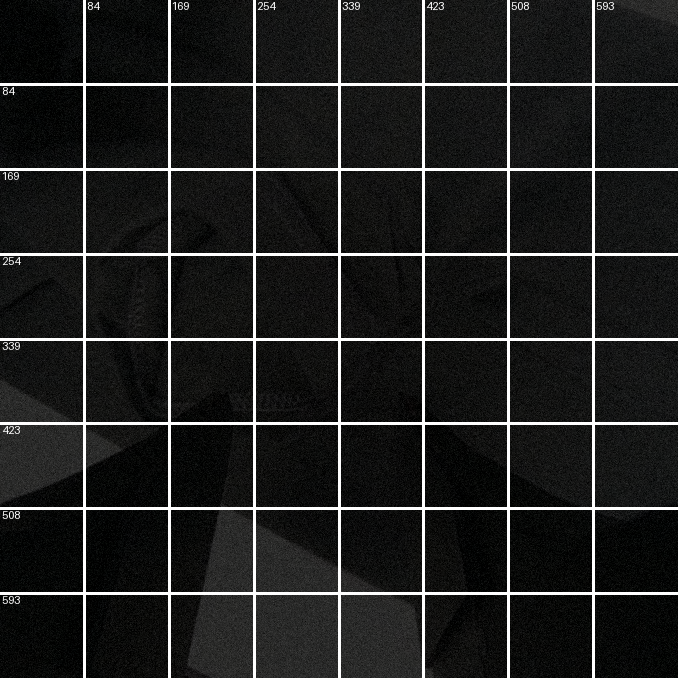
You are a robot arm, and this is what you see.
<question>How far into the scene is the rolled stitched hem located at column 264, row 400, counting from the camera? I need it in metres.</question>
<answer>0.197 meters</answer>
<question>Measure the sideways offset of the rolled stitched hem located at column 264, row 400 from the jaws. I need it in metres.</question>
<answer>0.019 meters to the left</answer>
